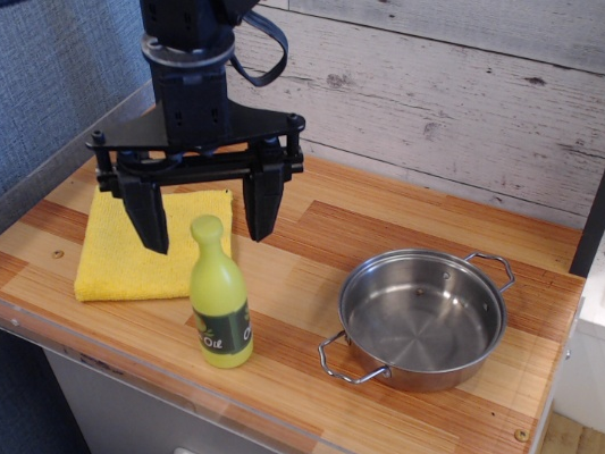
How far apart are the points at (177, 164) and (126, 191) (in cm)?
2.9
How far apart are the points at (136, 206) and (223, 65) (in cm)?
8.2
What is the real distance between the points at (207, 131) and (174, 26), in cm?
5.0
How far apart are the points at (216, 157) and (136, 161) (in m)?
0.039
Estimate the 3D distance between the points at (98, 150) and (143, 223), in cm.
4.3
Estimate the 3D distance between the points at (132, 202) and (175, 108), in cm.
5.3
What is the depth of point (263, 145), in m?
0.334
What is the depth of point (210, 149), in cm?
31.8
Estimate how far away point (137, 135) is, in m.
0.320
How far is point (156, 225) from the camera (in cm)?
34.2
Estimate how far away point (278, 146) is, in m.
0.334
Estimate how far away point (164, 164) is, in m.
0.335
